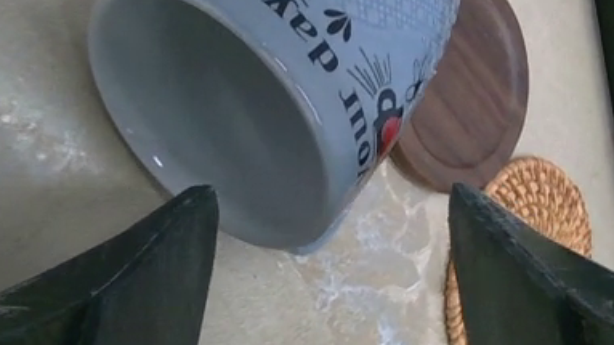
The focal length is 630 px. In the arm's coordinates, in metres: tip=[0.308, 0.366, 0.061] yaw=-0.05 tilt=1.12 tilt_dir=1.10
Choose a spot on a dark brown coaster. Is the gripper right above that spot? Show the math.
Dark brown coaster: pixel (462, 130)
Going straight down, the gripper lands at: (232, 195)
Gap right in the image ≈ 0.097 m
Gap up in the image ≈ 0.023 m
Image right, in the arm's axes = (cos(yaw), sin(yaw)) = (cos(-0.05), sin(-0.05)) = (0.999, -0.050)
Image up, in the arm's axes = (-sin(yaw), cos(yaw)) = (0.050, 0.999)
Move = gap right · image right + gap up · image up = 0.097 · (0.999, -0.050) + 0.023 · (0.050, 0.999) = (0.098, 0.018) m
New position = tip + move = (0.308, 0.366) + (0.098, 0.018) = (0.406, 0.384) m
Distance to move = √(0.098² + 0.018²) = 0.100 m
Lined up (within 0.02 m)? 0.100 ≥ 0.02, so no
